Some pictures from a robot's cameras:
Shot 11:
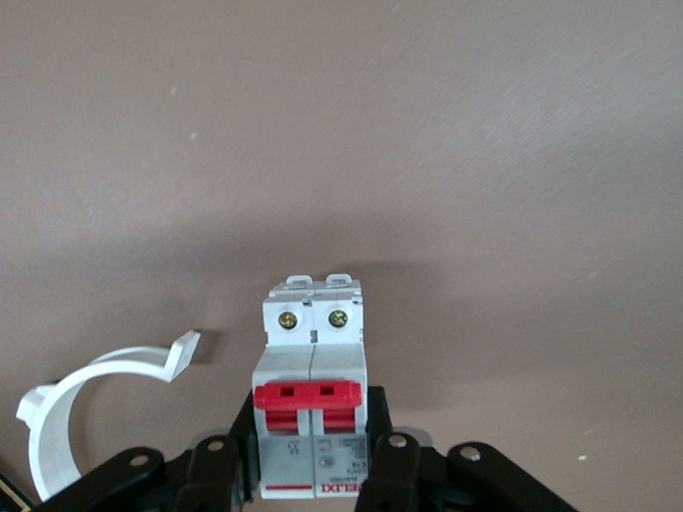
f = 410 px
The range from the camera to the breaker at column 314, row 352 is 0.141 metres.
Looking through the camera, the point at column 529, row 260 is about 0.202 metres away.
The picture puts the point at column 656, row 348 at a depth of 0.203 metres.
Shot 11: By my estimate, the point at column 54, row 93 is 0.209 metres from the camera.
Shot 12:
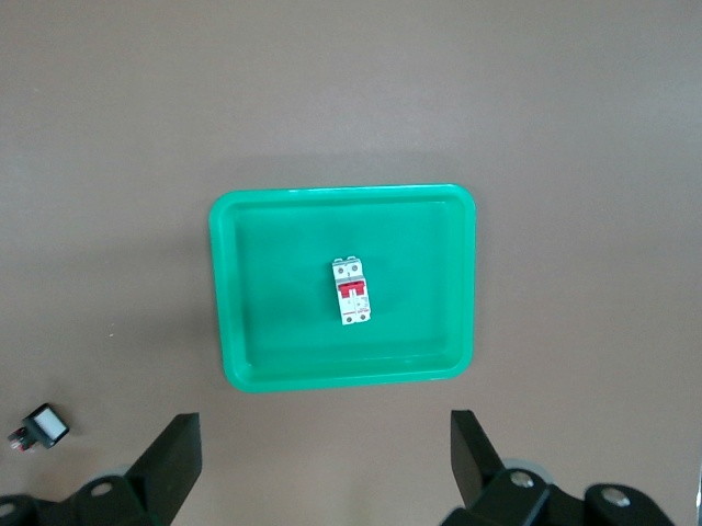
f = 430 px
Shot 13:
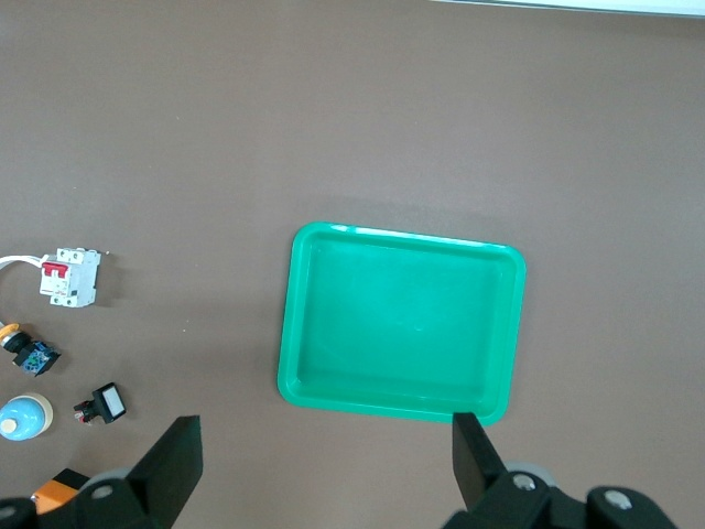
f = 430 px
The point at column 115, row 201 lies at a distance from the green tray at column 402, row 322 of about 0.454 metres.
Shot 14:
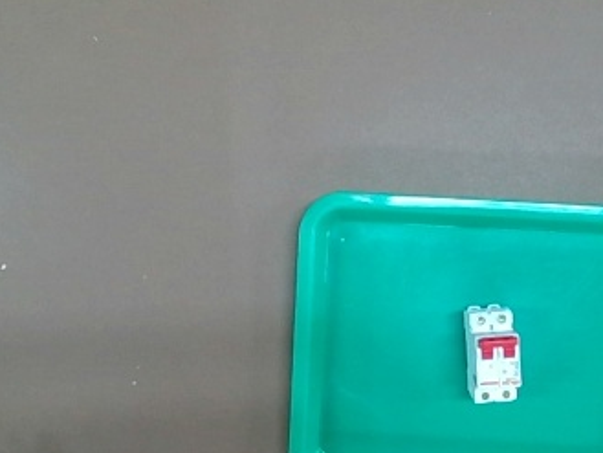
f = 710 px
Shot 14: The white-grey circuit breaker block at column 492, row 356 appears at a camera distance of 0.553 metres.
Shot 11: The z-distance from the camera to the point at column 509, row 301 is 0.206 metres.
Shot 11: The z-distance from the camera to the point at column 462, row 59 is 0.189 metres.
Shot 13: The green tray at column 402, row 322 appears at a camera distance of 0.629 metres.
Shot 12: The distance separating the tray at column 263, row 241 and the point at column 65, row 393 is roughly 0.340 metres.
